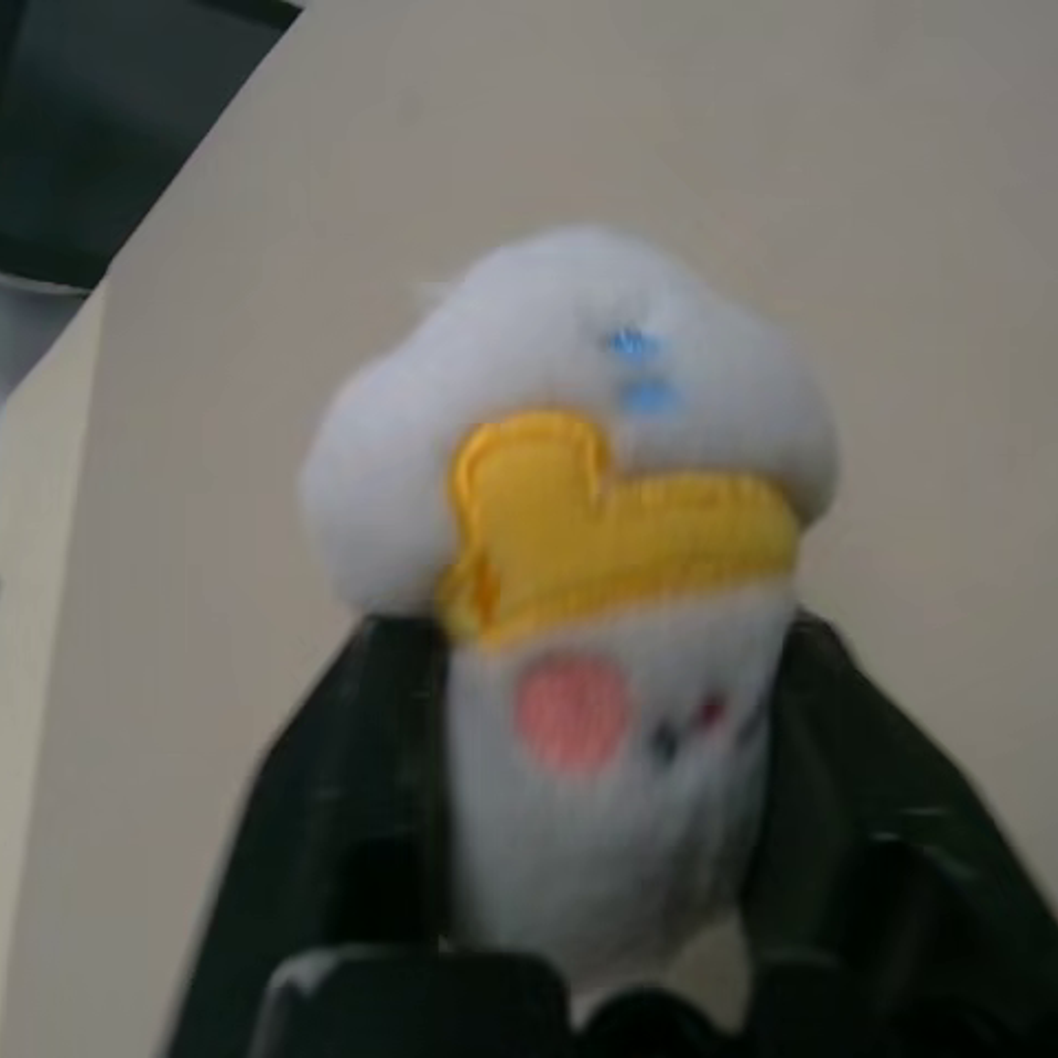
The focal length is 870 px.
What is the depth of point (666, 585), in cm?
6.8
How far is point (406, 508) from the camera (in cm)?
7.5
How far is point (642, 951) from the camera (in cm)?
7.4
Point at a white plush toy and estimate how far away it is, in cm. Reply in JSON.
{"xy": [578, 554], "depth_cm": 6.9}
